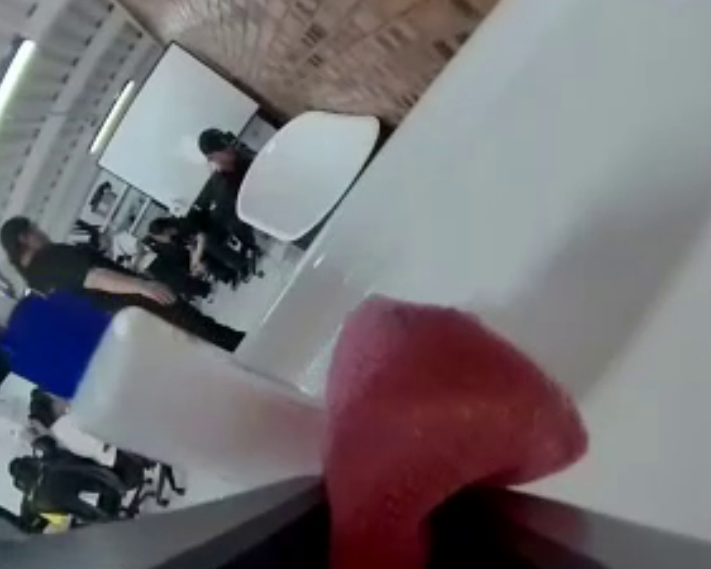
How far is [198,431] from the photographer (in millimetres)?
99

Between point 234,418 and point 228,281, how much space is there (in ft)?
12.689

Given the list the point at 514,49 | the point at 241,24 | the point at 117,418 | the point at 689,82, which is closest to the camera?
the point at 117,418

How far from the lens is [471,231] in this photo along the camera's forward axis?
0.619 feet

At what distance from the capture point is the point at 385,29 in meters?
0.692

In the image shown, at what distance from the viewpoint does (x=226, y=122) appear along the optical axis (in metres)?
3.029

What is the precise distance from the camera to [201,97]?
288.0 centimetres

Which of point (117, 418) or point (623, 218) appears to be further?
point (623, 218)

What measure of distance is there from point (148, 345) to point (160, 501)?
3510 mm

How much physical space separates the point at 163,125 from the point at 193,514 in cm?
352.6

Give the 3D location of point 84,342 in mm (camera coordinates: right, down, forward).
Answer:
(-77, 16, 96)

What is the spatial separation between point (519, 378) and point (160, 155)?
357.4 cm

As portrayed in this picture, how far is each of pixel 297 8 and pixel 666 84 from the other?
3.267ft

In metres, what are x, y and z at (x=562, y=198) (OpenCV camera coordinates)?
(0.090, -0.038, 0.152)

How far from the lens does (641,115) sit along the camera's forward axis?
0.134 meters

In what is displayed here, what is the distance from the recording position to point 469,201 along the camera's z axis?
0.657 feet

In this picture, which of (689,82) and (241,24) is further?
(241,24)

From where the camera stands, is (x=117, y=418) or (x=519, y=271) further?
(x=519, y=271)

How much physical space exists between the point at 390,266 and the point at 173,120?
11.083ft

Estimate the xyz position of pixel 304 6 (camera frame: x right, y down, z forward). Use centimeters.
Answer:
(-13.1, -67.7, 81.6)

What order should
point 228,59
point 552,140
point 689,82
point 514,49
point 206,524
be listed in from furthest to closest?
1. point 228,59
2. point 514,49
3. point 552,140
4. point 689,82
5. point 206,524

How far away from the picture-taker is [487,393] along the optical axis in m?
0.091

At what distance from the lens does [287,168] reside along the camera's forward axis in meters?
1.907
